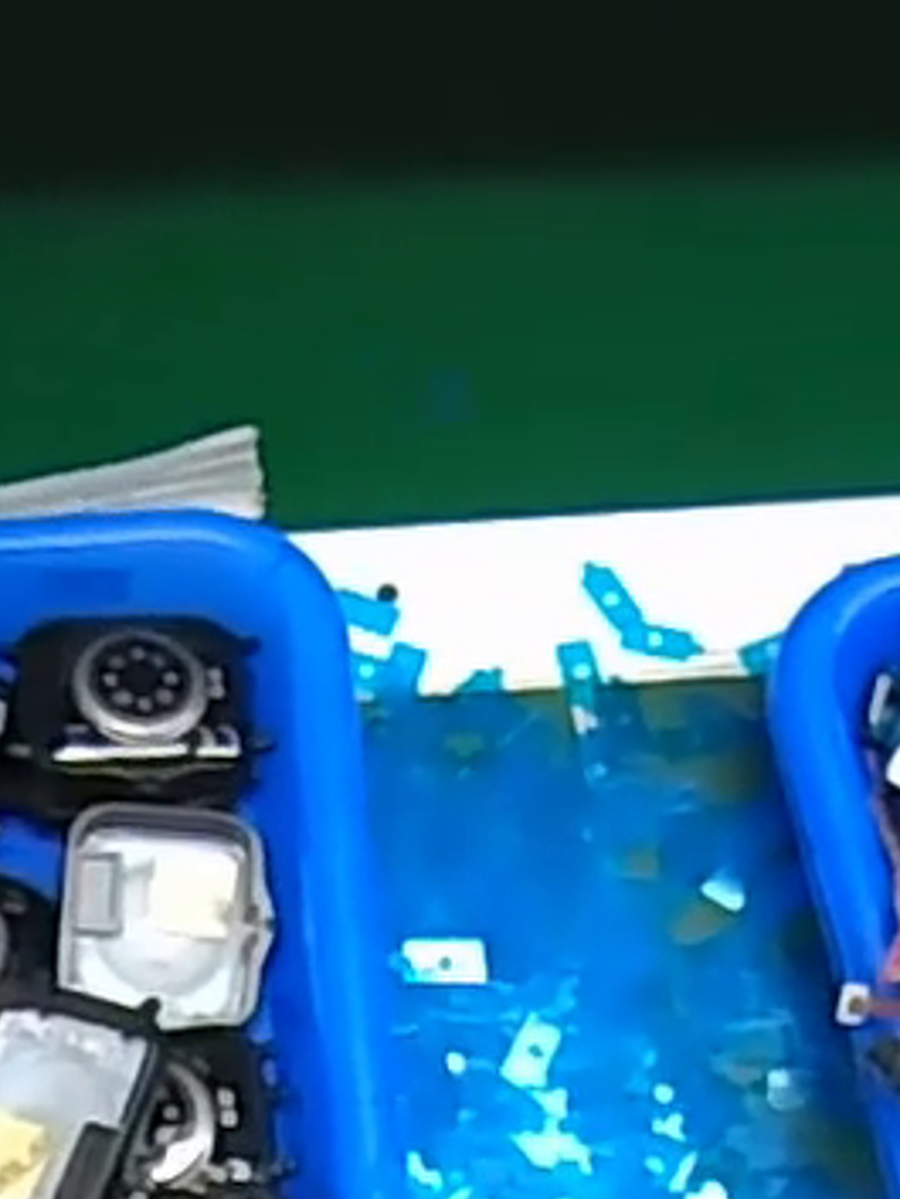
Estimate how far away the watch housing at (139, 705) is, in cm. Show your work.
Opposite edges: (5, 730), (253, 732)
True size ≈ 4.7 cm
Size in the image = √((253 - 5)² + (732 - 730)²) = 248 px
Focal length ≈ 2040 px
Depth = focal length × true size / size in the image = 2040 × 4.7 / 248 = 38.7 cm
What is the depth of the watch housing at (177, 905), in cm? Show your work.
Opposite edges: (167, 808), (169, 1031)
True size ≈ 4.1 cm
Size in the image = √((169 - 167)² + (1031 - 808)²) = 223 px
Depth = focal length × true size / size in the image = 2040 × 4.1 / 223 = 37.5 cm
